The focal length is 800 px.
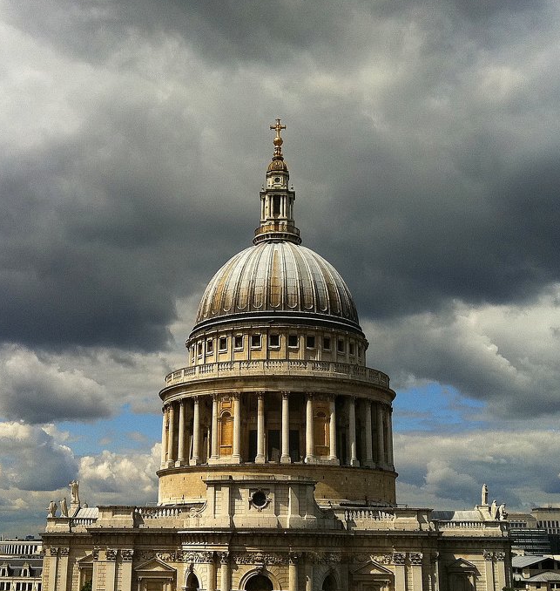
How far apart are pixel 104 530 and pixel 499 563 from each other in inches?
1246

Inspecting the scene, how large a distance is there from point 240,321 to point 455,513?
26.5 m

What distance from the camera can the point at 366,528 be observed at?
199 ft

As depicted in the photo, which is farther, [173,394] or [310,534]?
[173,394]

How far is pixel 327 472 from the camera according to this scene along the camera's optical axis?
68.7 m

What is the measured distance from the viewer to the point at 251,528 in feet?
183

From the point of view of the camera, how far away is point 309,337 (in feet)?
247

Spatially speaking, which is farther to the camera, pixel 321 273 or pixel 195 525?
pixel 321 273

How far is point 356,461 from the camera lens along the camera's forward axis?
233 feet

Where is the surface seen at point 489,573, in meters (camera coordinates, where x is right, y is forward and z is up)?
(16.89, 64.90, -22.44)

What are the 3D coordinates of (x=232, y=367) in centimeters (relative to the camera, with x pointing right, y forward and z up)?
(-430, 7220, -647)

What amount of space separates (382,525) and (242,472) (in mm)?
13278

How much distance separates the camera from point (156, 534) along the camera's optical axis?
6097cm

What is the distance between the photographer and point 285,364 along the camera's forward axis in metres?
71.4

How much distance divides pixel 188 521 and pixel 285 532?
837 centimetres

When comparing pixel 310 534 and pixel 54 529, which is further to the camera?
pixel 54 529

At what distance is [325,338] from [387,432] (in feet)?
36.0

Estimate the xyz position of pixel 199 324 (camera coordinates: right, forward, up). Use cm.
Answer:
(-794, 7972, -291)

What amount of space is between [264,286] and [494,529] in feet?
98.0

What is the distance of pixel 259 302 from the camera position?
250 ft

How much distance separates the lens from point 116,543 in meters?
61.2
